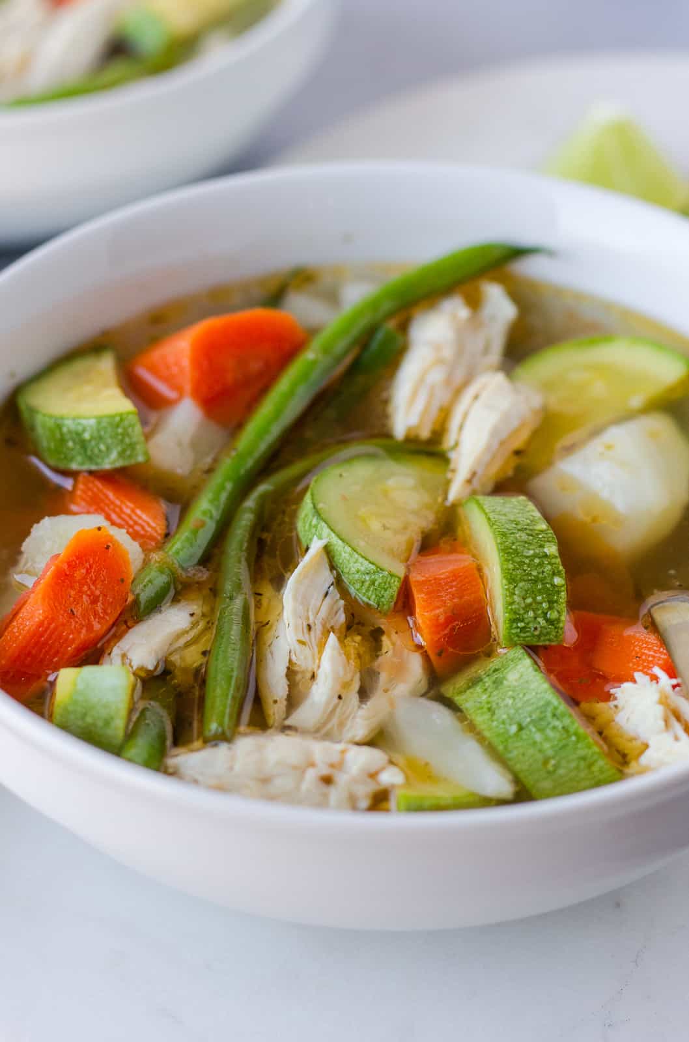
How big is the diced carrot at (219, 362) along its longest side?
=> About 3.9 centimeters.
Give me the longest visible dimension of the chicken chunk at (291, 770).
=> I'd put the chicken chunk at (291, 770) at 3.9 centimeters.
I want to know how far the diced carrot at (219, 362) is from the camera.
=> Somewhere near 36.6 centimeters.
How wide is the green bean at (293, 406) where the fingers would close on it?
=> Approximately 0.8 centimeters.
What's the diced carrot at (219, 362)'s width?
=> Just about 2.3 centimeters.
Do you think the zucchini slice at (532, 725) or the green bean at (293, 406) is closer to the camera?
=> Looks like the zucchini slice.
